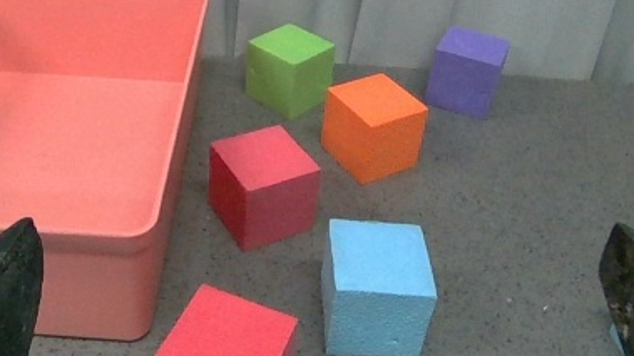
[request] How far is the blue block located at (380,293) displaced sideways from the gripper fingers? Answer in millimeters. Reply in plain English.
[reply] To line the gripper up with the blue block located at (380,293), it needs to move 63 millimeters to the right.
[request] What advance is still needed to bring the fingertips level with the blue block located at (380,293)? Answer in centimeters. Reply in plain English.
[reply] Only counting the approach direction, the blue block located at (380,293) is forward of the fingertip plane by 20.5 centimeters.
